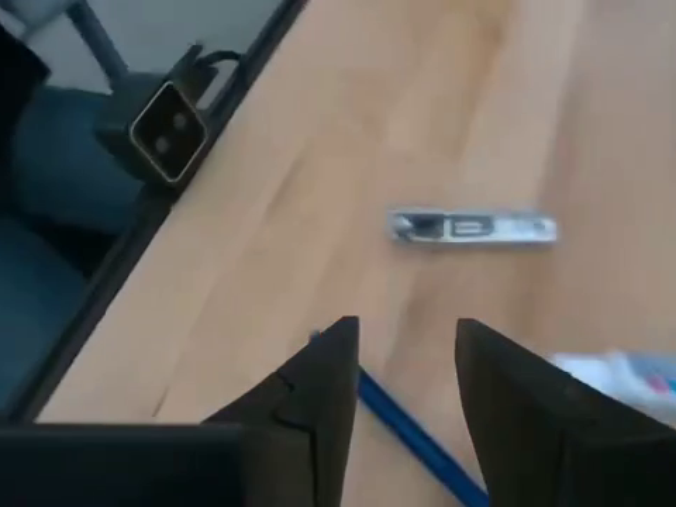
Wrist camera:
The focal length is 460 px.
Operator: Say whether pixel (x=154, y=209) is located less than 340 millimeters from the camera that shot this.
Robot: yep
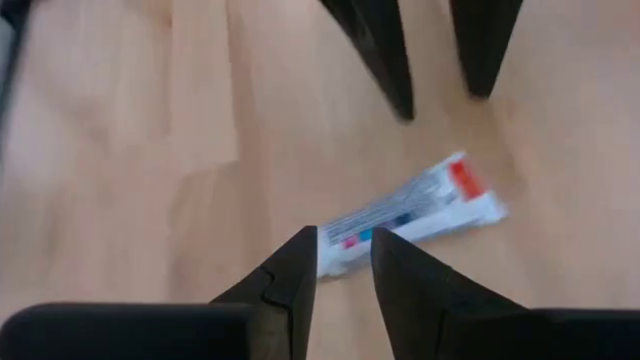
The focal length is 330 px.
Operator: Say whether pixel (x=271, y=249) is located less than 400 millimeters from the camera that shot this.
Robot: yep
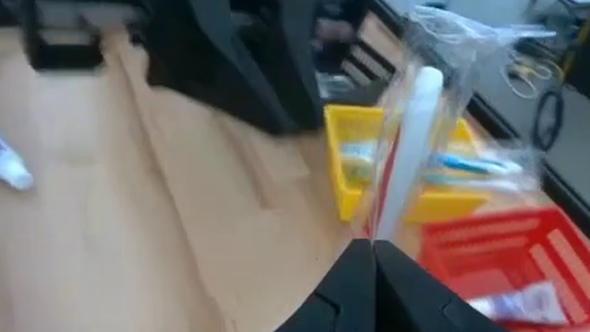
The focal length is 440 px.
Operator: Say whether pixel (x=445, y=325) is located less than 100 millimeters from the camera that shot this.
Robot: yep
